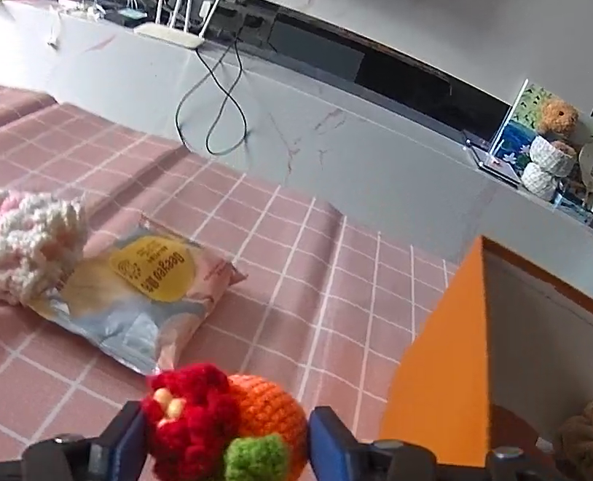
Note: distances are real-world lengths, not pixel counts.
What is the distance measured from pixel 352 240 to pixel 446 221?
1070mm

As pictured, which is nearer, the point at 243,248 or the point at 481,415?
the point at 481,415

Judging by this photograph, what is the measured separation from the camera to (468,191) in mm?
1475

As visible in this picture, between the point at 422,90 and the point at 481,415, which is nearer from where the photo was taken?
the point at 481,415

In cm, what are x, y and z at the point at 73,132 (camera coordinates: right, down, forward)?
(-22.2, -11.3, 51.4)

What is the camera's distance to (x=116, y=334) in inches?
10.87

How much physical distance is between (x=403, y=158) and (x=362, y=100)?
0.266 meters

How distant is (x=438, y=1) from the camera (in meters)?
1.496

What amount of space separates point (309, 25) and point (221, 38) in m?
0.274

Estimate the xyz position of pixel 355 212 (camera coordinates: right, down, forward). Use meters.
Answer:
(0.170, -0.080, 1.559)

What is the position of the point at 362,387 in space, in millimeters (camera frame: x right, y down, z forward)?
(44, 94, 344)

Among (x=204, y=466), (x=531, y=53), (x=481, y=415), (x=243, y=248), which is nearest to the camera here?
(x=204, y=466)

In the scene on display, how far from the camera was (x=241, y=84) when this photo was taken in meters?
1.454

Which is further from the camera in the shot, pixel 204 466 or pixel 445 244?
pixel 445 244

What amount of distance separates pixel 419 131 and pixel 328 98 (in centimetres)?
28.9

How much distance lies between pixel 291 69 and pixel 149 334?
1.446 m

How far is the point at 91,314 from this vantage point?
0.917 feet

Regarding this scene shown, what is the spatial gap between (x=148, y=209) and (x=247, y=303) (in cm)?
12.3

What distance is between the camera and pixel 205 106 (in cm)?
149.4

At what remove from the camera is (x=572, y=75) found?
150.8 centimetres

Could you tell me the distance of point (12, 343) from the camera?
10.40 inches

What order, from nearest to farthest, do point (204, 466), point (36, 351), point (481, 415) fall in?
point (204, 466), point (481, 415), point (36, 351)

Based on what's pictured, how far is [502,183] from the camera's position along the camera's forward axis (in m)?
1.454
